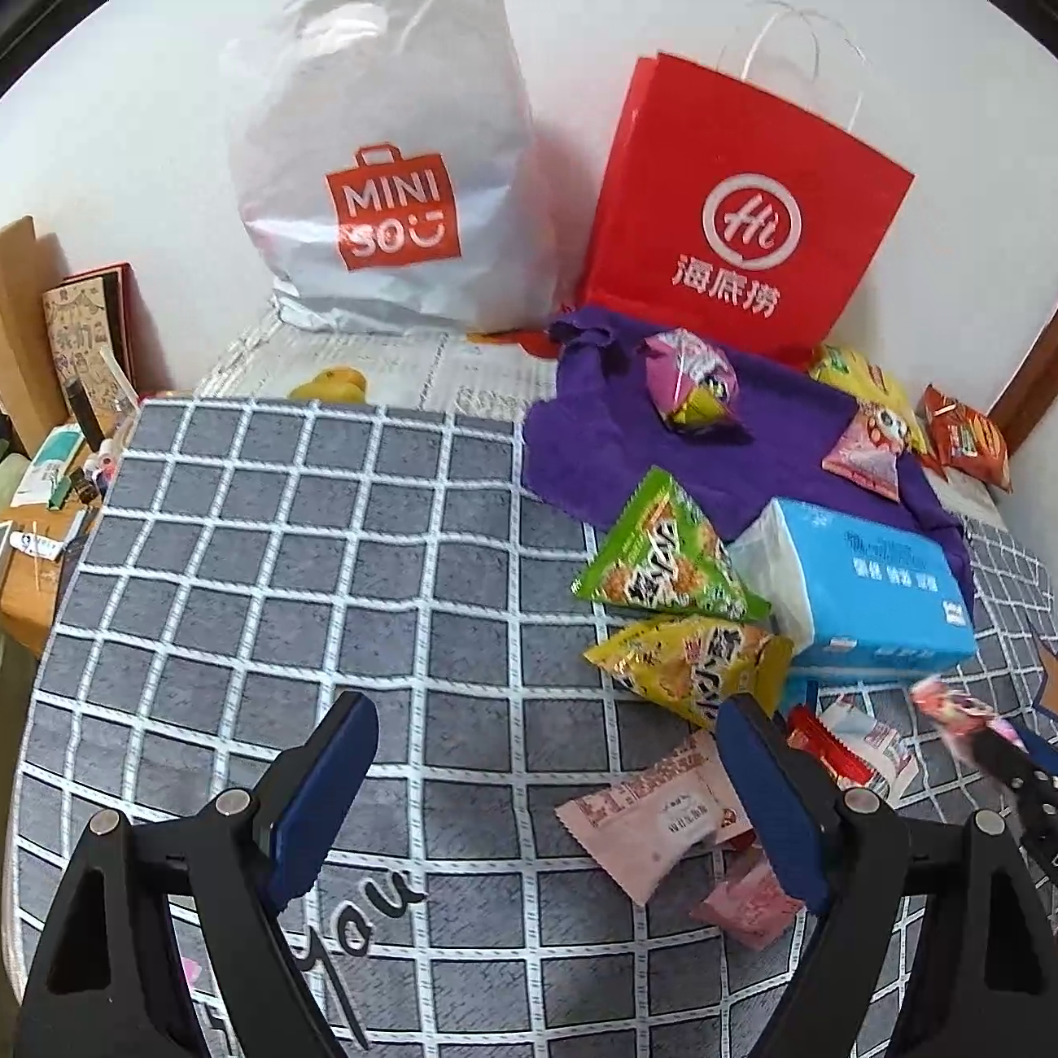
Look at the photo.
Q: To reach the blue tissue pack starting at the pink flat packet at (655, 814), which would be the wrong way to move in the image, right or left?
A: left
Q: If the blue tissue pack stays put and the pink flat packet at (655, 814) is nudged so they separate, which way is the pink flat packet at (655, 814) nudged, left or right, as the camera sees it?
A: left
